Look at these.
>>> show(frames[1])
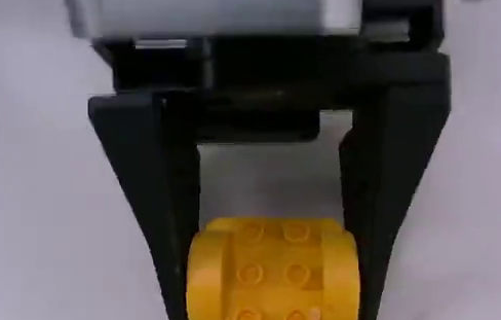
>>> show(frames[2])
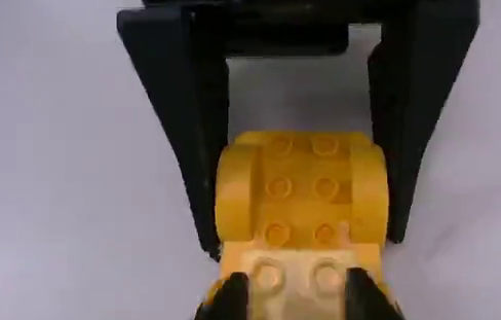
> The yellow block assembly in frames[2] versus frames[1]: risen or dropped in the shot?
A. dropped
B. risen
B.
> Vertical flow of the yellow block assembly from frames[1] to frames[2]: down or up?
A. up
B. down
A.
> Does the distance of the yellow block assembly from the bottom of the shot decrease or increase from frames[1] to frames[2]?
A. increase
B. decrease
A.
